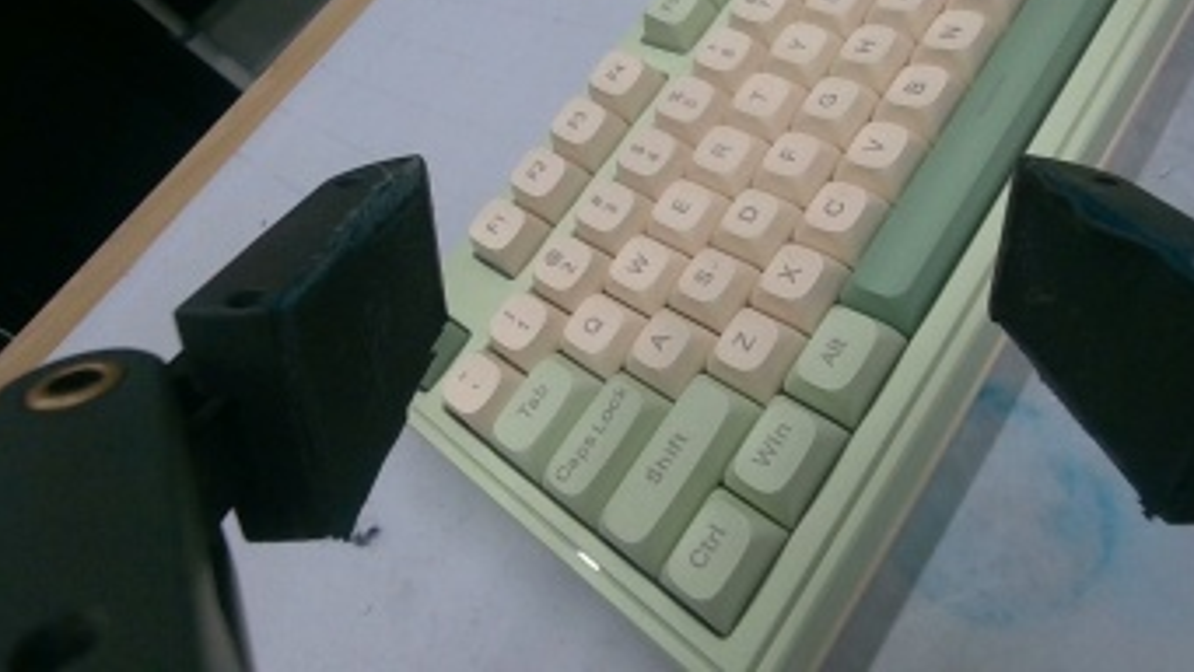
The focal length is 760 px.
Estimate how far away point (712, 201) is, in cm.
19.4
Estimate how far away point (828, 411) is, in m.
0.157
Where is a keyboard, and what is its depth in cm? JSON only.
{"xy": [723, 344], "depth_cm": 17.0}
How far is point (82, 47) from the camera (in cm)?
134.2
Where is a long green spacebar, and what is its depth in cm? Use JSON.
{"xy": [922, 236], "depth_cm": 16.5}
